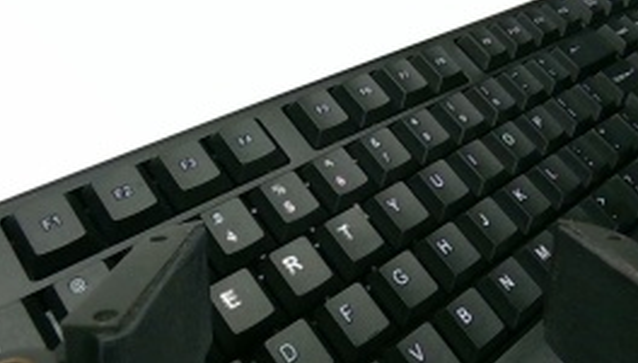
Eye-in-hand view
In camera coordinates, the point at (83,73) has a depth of 18.8 centimeters.
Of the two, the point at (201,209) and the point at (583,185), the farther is the point at (583,185).
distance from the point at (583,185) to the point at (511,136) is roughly 3.1 centimeters
